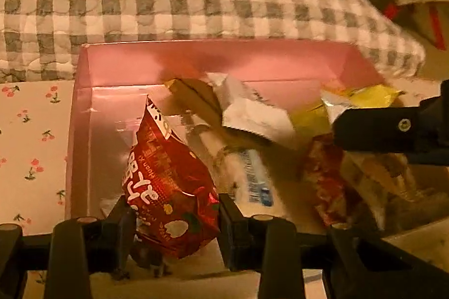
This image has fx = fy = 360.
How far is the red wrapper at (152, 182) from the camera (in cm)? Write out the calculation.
Actual size ≈ 3.4 cm
Endpoints: (123, 193), (203, 164)
Size in pixels = √((203 - 123)² + (193 - 164)²) = 85 px
Distance = focal length × actual size / size in pixels = 360 × 3.4 / 85 = 14.4 cm
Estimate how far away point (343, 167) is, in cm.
18.3
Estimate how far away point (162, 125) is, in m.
0.155
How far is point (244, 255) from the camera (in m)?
0.100
